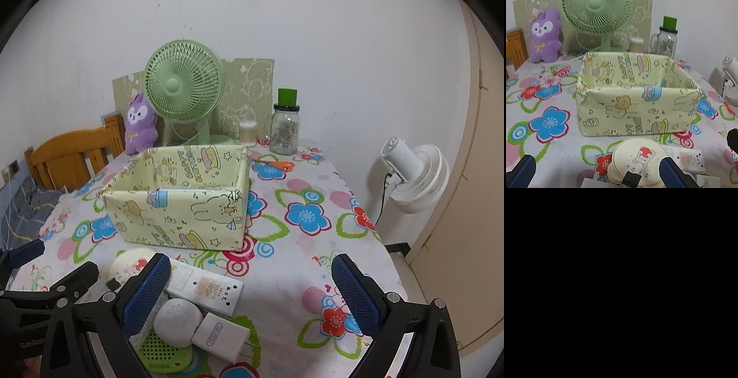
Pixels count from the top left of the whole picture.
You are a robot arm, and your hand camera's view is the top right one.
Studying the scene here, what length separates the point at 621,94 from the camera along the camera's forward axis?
19.3 cm

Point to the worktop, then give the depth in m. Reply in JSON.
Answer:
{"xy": [551, 162], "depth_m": 0.192}

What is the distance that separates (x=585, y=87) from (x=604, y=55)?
0.15 meters

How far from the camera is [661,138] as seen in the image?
0.26 m

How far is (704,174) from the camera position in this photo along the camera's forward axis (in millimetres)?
197

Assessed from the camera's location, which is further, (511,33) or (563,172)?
(511,33)

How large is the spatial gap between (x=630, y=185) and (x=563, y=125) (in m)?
0.18

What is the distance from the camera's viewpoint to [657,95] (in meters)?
0.20

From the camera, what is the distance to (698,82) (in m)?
0.47

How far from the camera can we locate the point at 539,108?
0.29 metres

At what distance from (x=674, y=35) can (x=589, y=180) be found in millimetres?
539

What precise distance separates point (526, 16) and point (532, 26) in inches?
3.62

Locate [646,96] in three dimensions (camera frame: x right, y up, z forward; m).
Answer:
(0.033, -0.003, 0.201)

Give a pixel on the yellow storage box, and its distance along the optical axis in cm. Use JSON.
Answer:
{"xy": [637, 111], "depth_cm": 21.6}

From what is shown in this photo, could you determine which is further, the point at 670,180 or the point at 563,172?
the point at 563,172

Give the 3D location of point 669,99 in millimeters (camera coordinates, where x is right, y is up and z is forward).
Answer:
(70, -6, 211)

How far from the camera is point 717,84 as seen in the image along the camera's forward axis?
85.5 cm

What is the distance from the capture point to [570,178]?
17.6 cm

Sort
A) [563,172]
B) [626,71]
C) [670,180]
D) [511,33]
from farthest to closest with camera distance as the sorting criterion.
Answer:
[511,33] > [626,71] > [563,172] > [670,180]
